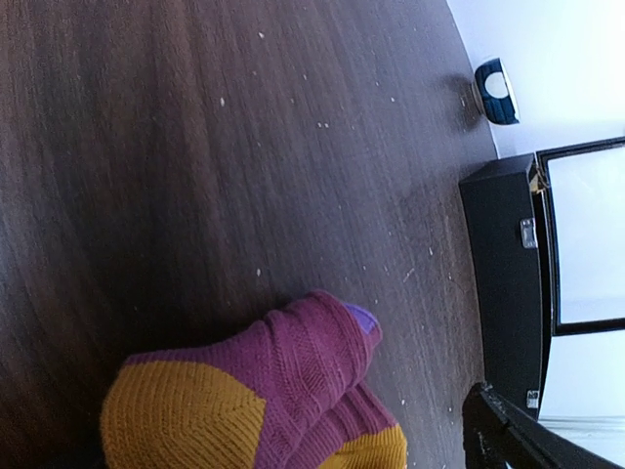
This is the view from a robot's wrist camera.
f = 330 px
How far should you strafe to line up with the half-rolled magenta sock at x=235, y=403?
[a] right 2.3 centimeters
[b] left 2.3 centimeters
b

